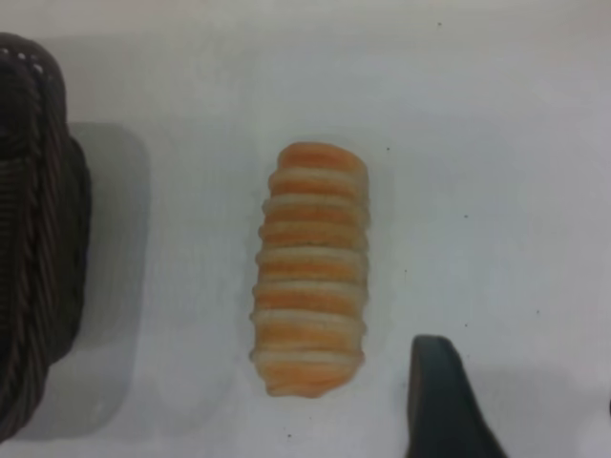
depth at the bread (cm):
30.9
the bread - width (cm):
6.1
